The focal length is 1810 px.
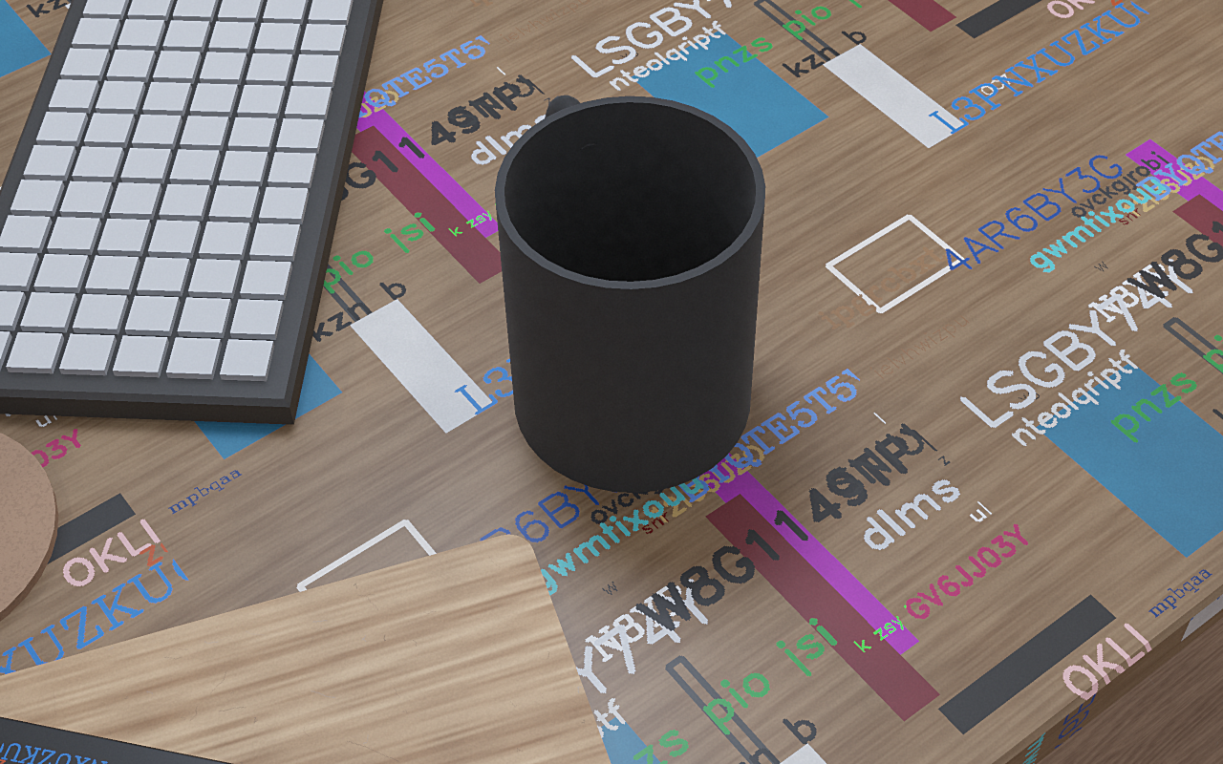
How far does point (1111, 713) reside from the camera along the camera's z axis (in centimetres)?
157.3

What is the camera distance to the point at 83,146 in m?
0.709

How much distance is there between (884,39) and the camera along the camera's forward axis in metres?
0.763

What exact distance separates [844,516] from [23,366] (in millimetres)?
291

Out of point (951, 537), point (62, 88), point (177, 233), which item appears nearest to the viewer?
point (951, 537)

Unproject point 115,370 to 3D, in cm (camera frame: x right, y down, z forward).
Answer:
(-17.4, -0.4, 63.4)

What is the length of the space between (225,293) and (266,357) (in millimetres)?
36

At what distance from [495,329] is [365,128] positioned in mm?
122

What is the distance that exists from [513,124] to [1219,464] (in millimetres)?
303

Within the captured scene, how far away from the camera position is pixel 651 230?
634 mm

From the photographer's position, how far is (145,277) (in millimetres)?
661

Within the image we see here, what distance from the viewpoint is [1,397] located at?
63.4cm

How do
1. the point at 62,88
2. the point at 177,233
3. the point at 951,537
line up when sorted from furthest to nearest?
the point at 62,88
the point at 177,233
the point at 951,537

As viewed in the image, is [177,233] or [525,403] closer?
[525,403]

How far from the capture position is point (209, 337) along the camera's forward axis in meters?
0.647

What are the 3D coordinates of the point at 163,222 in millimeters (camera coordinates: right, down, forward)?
(-168, -60, 678)

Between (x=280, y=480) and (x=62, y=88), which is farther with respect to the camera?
(x=62, y=88)

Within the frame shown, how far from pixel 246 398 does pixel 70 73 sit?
0.190 m

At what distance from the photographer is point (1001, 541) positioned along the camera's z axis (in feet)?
1.980

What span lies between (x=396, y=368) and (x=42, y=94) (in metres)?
0.202

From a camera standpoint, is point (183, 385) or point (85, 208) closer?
point (183, 385)

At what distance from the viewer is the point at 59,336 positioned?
2.113ft

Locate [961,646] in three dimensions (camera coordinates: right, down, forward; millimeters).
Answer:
(112, 84, 579)
